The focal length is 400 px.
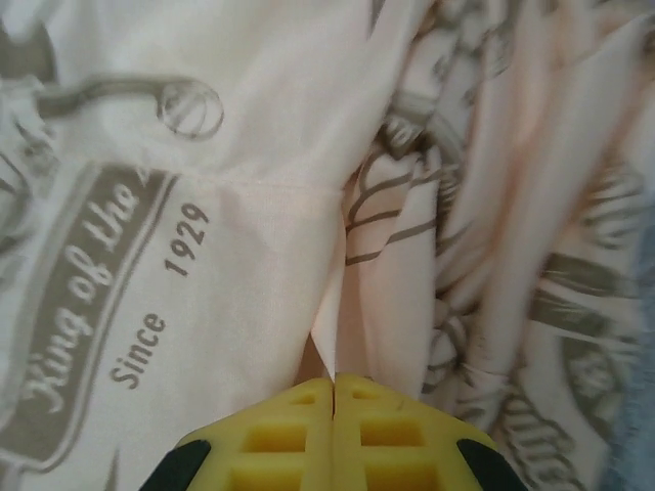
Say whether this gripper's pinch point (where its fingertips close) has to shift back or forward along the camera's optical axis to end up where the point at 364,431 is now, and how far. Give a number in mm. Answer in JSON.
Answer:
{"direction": "back", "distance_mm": 22}

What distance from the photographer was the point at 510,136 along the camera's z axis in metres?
0.107

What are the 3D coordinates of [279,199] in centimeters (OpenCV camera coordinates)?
(-1.2, -1.1, 9.9)

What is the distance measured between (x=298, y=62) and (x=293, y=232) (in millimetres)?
42

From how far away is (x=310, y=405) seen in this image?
7.6 cm

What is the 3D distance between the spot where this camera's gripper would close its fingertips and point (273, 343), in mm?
19

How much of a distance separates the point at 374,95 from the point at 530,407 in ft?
0.313

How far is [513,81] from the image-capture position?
0.347 ft

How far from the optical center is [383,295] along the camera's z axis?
0.097 m

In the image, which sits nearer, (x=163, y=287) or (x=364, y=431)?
(x=364, y=431)

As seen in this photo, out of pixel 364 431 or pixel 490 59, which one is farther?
pixel 490 59

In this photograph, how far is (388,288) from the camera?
0.318ft

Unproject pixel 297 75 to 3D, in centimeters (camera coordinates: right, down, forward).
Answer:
(-0.8, -4.3, 9.9)

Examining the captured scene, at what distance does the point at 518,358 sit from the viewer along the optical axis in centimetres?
11.3

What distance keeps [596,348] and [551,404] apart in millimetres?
20

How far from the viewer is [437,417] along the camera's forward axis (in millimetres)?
71

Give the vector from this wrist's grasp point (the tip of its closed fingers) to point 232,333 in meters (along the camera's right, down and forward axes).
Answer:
(-0.025, -0.014, 0.005)

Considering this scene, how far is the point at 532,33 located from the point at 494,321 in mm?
79

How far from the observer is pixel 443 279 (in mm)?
109

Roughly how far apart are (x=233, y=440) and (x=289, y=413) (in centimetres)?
1.2

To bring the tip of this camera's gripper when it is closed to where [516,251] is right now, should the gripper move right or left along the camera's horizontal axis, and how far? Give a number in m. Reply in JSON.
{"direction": "right", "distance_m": 0.050}

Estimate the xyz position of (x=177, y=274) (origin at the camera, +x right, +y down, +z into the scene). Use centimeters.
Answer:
(-3.9, 0.7, 10.3)

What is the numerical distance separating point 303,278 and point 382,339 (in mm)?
24

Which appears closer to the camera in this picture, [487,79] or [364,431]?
[364,431]

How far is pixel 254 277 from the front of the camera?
0.323 ft
